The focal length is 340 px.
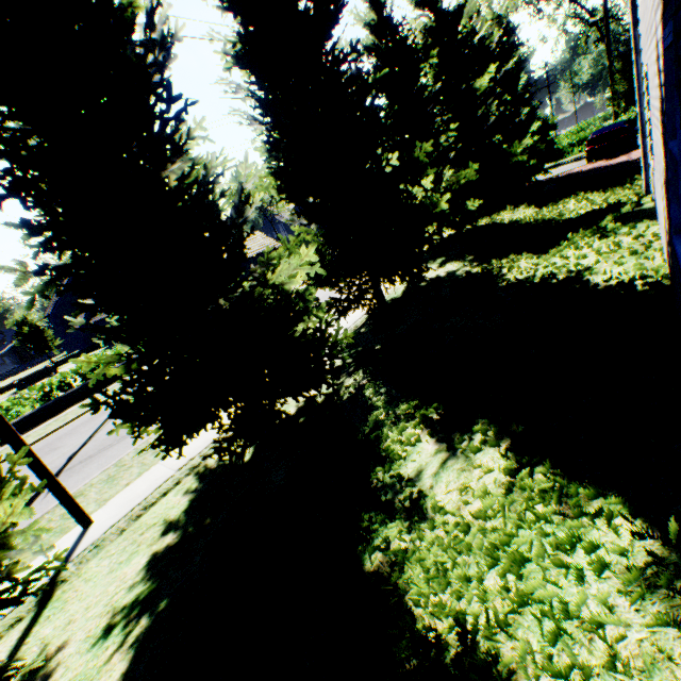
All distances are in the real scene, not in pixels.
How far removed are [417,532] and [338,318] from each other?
782 centimetres

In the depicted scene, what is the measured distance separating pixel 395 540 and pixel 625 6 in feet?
389

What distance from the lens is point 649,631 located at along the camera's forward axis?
163cm

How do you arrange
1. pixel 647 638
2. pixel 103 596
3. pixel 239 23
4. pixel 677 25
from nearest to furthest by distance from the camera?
pixel 647 638 < pixel 677 25 < pixel 103 596 < pixel 239 23

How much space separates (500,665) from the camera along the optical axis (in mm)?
1700

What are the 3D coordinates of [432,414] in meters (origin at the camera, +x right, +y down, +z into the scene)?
(1.22, 0.98, 4.53)

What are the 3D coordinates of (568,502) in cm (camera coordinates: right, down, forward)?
(140, 100, 210)

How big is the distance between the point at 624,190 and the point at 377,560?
11.2m

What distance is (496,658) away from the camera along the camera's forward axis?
1.75 metres

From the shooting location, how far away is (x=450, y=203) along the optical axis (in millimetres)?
13094

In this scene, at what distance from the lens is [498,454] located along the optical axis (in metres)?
3.02

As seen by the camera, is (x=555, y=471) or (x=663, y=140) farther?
(x=663, y=140)

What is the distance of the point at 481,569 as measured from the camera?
7.20ft

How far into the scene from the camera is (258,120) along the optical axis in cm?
932

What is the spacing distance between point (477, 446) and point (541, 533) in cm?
112

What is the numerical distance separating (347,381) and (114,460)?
24.7 ft

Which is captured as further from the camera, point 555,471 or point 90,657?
point 90,657

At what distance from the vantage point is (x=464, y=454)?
327 centimetres

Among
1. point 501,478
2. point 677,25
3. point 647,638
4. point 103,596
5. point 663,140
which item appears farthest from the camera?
point 103,596

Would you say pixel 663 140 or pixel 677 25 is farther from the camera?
pixel 663 140

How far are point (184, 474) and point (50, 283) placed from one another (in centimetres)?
458

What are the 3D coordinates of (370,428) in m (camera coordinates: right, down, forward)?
(0.45, 1.29, 5.02)

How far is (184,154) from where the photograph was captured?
5738 mm
